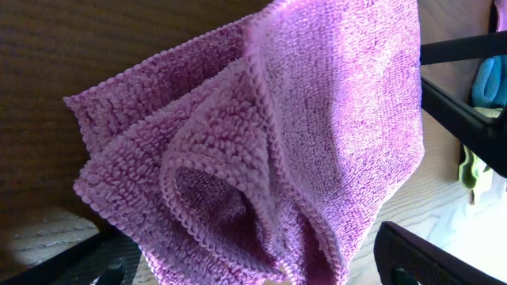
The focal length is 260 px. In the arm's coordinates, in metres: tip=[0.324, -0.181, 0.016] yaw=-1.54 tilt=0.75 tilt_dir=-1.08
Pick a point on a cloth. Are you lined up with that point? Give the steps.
Cloth: at (489, 83)
Going straight down, the gripper lands at: (211, 207)
Error right in the image ~ 0.429 m
Error up in the image ~ 0.080 m
Image right, in the arm's axes = (cos(yaw), sin(yaw)) = (cos(-1.54), sin(-1.54)) = (0.031, -1.000)
Image up, in the arm's axes = (-sin(yaw), cos(yaw)) = (1.000, 0.031)
Move = error right * image right + error up * image up = 0.429 * (0.031, -1.000) + 0.080 * (1.000, 0.031) = (0.093, -0.427) m
Goal = tip + move = (0.324, -0.181) + (0.093, -0.427) = (0.417, -0.608) m
Length of the move = sqrt(0.093**2 + (-0.427)**2) = 0.437 m
Lined up (within 0.02 m)? 0.437 >= 0.02, so no
